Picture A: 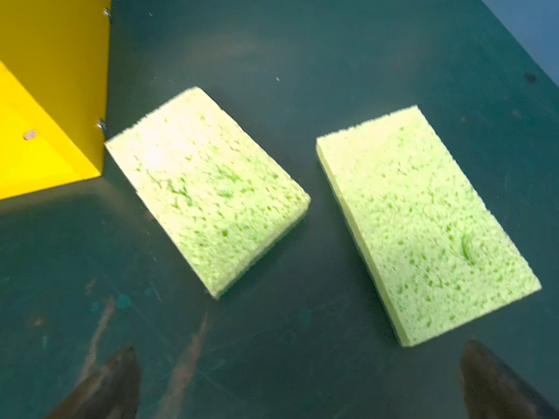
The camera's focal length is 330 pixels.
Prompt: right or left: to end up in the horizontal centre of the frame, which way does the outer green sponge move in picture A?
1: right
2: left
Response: 2

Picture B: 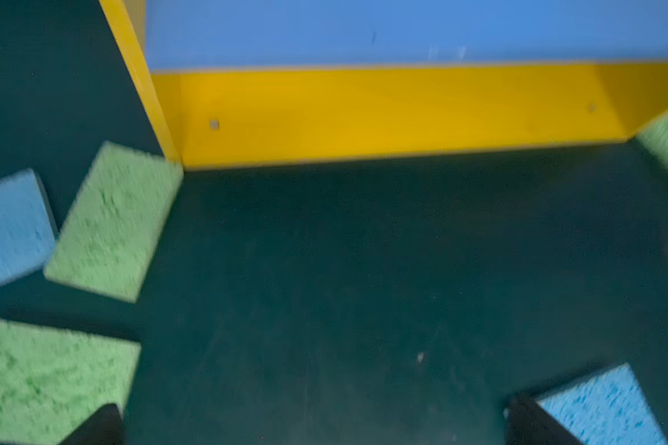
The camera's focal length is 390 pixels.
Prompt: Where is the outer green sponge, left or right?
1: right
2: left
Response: 2

